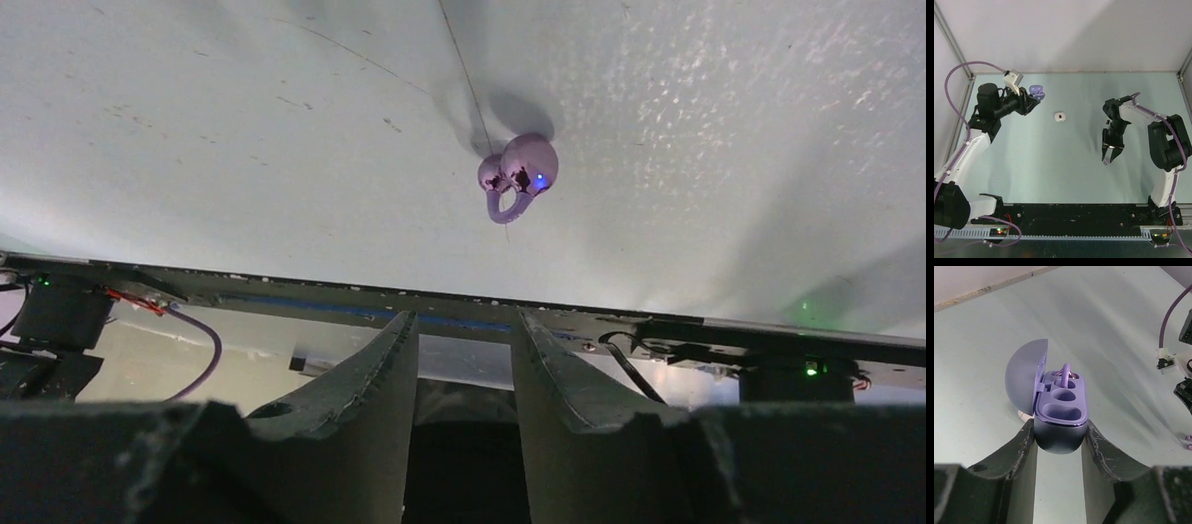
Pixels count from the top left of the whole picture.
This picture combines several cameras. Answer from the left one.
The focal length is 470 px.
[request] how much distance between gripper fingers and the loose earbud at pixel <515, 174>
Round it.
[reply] 5 cm, roughly.
